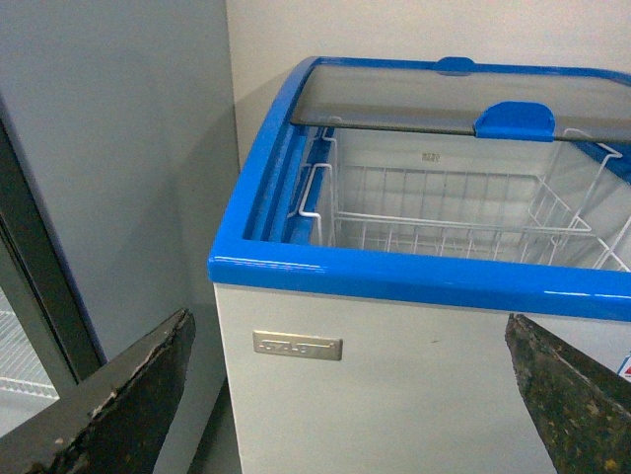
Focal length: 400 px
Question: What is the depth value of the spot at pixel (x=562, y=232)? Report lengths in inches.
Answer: 23 inches.

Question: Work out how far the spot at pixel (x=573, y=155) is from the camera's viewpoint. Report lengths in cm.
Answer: 66 centimeters.

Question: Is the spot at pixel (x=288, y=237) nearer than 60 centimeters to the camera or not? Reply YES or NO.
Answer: YES.

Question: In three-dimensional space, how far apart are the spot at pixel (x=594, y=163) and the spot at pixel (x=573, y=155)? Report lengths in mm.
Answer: 57 millimeters.

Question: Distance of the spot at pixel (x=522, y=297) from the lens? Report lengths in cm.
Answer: 26 centimeters.

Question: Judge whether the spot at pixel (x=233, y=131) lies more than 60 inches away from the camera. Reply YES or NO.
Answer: NO.

